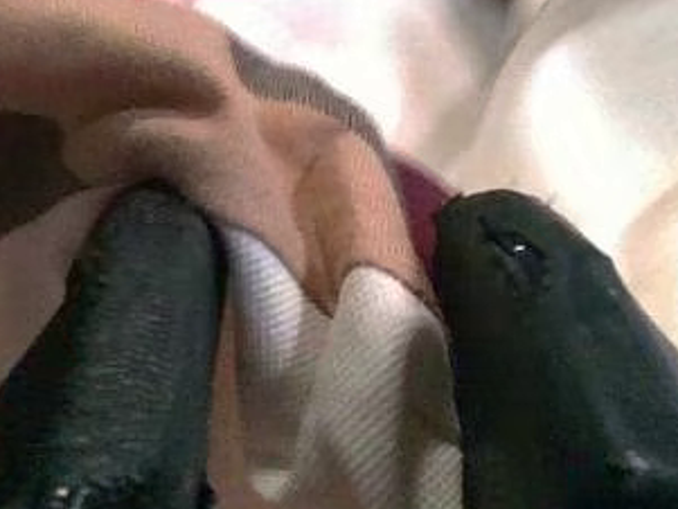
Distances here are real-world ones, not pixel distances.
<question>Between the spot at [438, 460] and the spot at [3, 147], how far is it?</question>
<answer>approx 5.8 cm</answer>
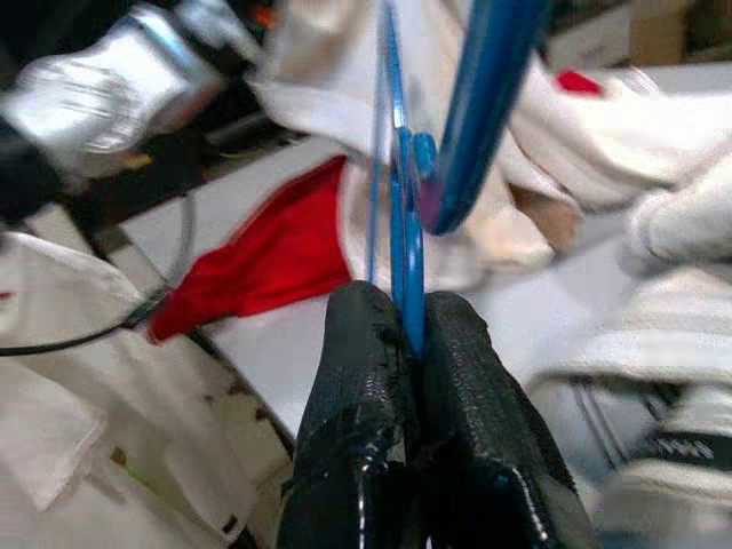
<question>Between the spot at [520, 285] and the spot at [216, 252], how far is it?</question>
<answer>approx 24.0 cm</answer>
